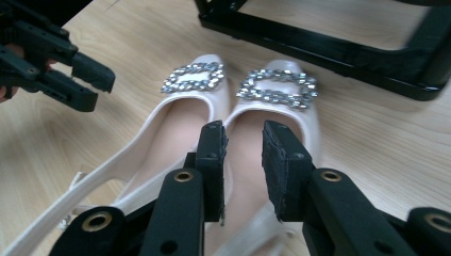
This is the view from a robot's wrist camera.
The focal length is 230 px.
Operator: If this image had been mistakenly mirrored left-to-right, on which side of the shoe at (195,105) would the rhinestone buckle at (298,100) appear, right or left?
Robot: left
Operator: Is the rhinestone buckle at (298,100) closer to the image's left edge than to its right edge?
Robot: no
